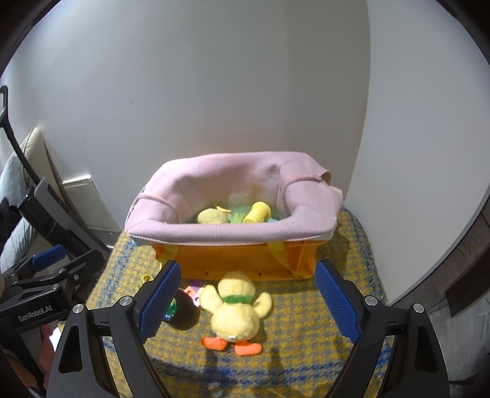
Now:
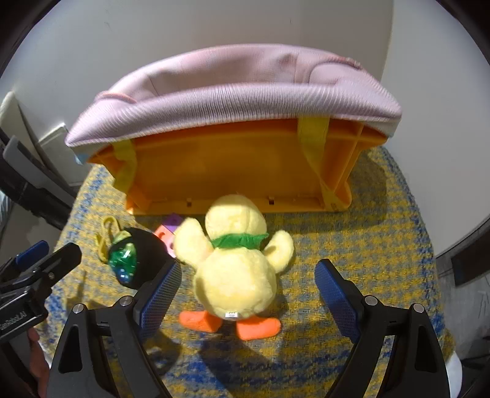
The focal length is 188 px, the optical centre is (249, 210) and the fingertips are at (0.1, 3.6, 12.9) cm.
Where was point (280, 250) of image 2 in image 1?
[262, 304]
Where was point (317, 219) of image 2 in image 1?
[289, 284]
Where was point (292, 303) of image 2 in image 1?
[270, 335]
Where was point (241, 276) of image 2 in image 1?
[237, 318]
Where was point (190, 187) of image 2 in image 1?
[207, 263]
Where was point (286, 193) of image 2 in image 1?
[270, 268]
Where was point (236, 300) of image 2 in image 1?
[234, 329]
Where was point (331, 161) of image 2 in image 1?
[292, 255]
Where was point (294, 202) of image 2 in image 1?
[274, 274]
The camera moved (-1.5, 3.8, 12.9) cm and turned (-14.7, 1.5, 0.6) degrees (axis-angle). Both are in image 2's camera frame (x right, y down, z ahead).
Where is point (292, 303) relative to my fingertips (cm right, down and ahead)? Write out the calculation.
Match in image 1: (270, 335)
Lens distortion: too large to triangulate
Depth ~ 16.6 cm
Right of the camera ~ 4.3 cm
Down from the camera ~ 9.2 cm
From the fingertips = (right, down, depth) - fingertips = (4.3, 9.2, 16.6) - (0.1, 3.6, 12.9) = (4.2, 5.6, 3.7) cm
If I closed now, would that point be between the fingertips? no
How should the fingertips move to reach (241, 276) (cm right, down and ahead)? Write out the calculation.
Match in image 1: (237, 318)
Lens distortion: too large to triangulate
Depth ~ 12.7 cm
Right of the camera ~ -0.5 cm
Down from the camera ~ 4.7 cm
From the fingertips = (right, down, depth) - fingertips = (-0.5, 4.7, 12.7) - (0.1, 3.6, 12.9) = (-0.6, 1.1, -0.2) cm
If I closed now, would that point be between the fingertips? yes
